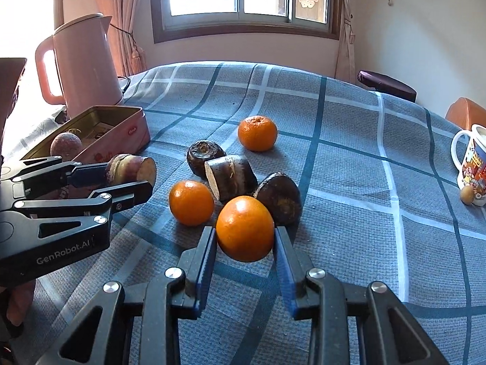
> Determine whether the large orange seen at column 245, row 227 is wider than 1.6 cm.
Yep
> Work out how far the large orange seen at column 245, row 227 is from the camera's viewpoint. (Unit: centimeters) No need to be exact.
~11 cm
